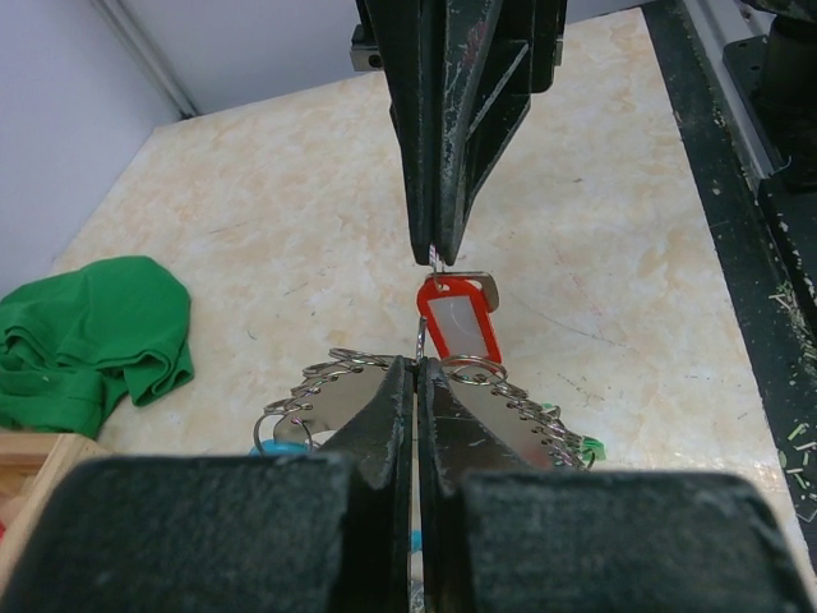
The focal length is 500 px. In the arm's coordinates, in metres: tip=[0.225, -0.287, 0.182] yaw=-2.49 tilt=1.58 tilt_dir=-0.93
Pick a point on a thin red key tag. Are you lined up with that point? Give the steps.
Thin red key tag: pixel (455, 307)
Spot straight below the gripper: (531, 531)
Error right in the image ~ 0.012 m (measured parallel to the ground, though from here the point appears left of the landing spot)
Error up in the image ~ 0.020 m
Image right, in the arm's axes = (cos(yaw), sin(yaw)) = (cos(-2.49), sin(-2.49)) = (-0.795, -0.606)
Image up, in the arm's axes = (-sin(yaw), cos(yaw)) = (0.606, -0.795)
Move = error right * image right + error up * image up = 0.012 * (-0.795, -0.606) + 0.020 * (0.606, -0.795) = (0.003, -0.023) m
Target = tip + move = (0.225, -0.287) + (0.003, -0.023) = (0.228, -0.310) m
Length of the move = sqrt(0.003**2 + (-0.023)**2) = 0.023 m
Lined up (within 0.02 m)? 0.023 >= 0.02, so no
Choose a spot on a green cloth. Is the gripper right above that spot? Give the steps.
Green cloth: pixel (95, 335)
Spot straight below the gripper: (531, 531)
Error right in the image ~ -0.359 m
Error up in the image ~ 0.189 m
Image right, in the arm's axes = (cos(yaw), sin(yaw)) = (cos(-2.49), sin(-2.49)) = (-0.795, -0.606)
Image up, in the arm's axes = (-sin(yaw), cos(yaw)) = (0.606, -0.795)
Move = error right * image right + error up * image up = -0.359 * (-0.795, -0.606) + 0.189 * (0.606, -0.795) = (0.400, 0.067) m
Target = tip + move = (0.225, -0.287) + (0.400, 0.067) = (0.625, -0.220) m
Length of the move = sqrt(0.400**2 + 0.067**2) = 0.406 m
Lined up (within 0.02 m)? 0.406 >= 0.02, so no
